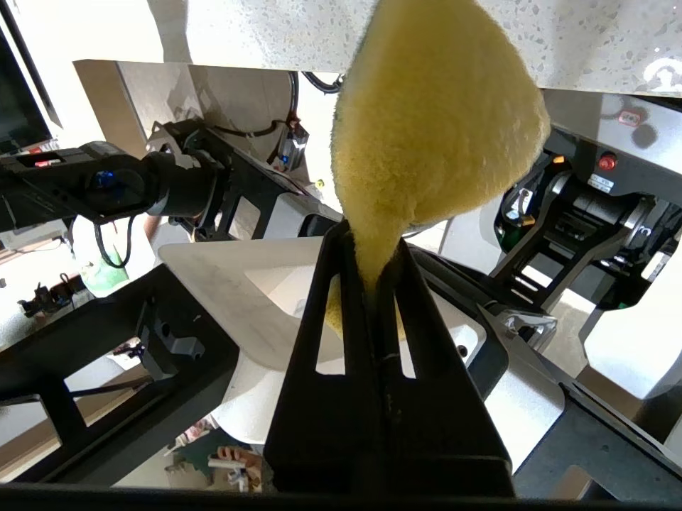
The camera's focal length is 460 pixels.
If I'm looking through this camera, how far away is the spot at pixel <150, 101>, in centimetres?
269.8

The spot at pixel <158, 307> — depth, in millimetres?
277

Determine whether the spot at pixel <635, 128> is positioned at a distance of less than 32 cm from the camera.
no

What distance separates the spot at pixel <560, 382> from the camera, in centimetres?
38.1

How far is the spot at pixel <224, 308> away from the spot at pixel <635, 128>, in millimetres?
779

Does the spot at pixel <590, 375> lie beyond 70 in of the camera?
no

